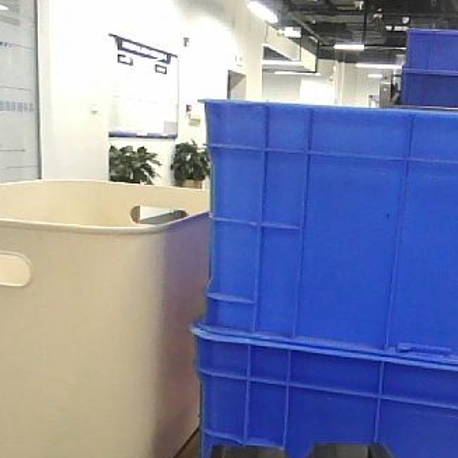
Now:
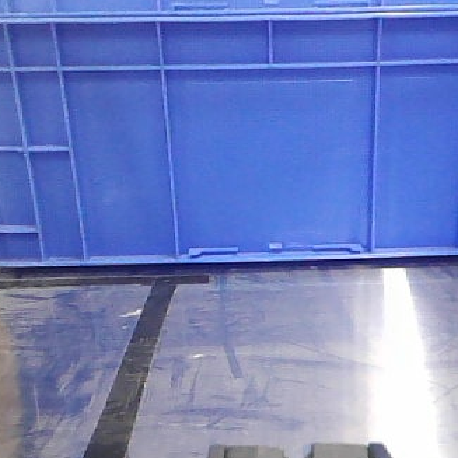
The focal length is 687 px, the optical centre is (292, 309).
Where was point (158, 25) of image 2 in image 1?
[383, 364]
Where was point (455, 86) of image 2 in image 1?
out of view
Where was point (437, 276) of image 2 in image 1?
out of view
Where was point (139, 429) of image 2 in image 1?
out of view
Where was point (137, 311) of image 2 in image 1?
out of view
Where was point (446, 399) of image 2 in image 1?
out of view
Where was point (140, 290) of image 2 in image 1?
out of view
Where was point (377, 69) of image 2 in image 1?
out of view
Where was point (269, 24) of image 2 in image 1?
out of view
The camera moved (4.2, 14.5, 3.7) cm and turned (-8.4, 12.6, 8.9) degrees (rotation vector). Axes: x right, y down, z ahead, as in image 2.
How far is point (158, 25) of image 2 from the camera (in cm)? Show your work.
Same point in image 1: (383, 364)
Lens distortion: small
Without the rotation = (383, 364) rotated by (8.4, -12.6, -8.9) degrees = (231, 260)
Disparity in y = 260 - 25 = 235 px
Pixels from centre = 260 - 309 = -49 px
Depth = (focal length · move down - pixels from centre · move ahead) / disparity = (687 · 14.5 - (-49) · 3.7) / 235 = (9961.5 - (-181.3)) / 235 = 10142.8 / 235 = 43.2 cm
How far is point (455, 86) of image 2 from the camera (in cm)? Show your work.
Same point in image 1: out of view, so can't triangulate
Estimated depth ≈ 45.8 cm
